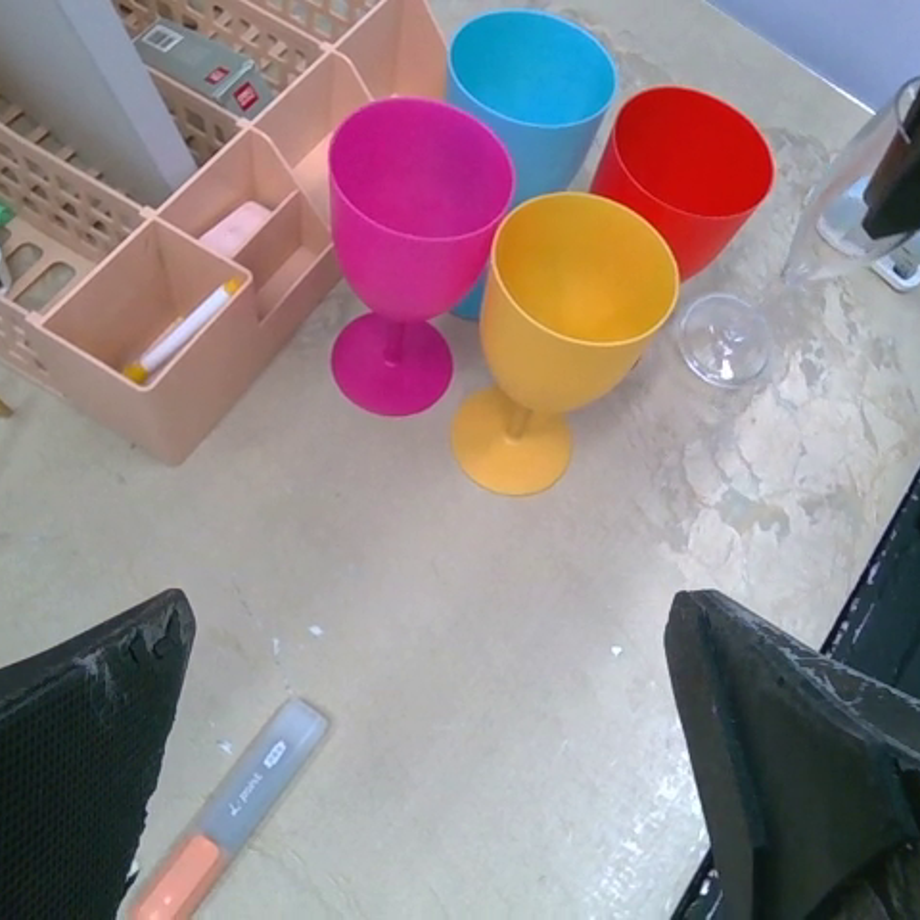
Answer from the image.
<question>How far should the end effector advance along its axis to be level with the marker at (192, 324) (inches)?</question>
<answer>10.3 in.</answer>
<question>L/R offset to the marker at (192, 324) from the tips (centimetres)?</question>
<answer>Left 14.6 cm.</answer>
